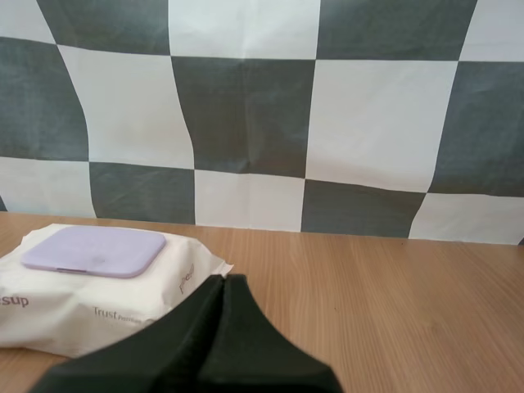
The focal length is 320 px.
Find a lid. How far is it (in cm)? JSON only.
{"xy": [93, 250], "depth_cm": 27.9}
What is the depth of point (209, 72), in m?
0.359
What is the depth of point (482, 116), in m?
0.362
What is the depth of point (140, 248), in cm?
28.6
